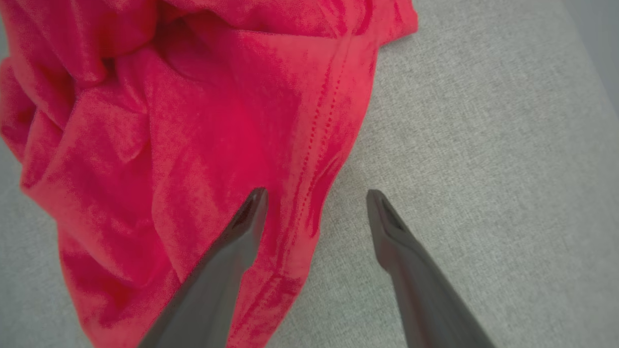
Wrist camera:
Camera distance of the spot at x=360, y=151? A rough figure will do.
about 14 centimeters

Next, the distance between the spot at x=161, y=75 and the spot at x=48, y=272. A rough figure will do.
about 14 centimeters

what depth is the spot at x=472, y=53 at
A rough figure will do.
about 15 centimeters

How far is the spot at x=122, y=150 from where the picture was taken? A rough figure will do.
about 12 centimeters

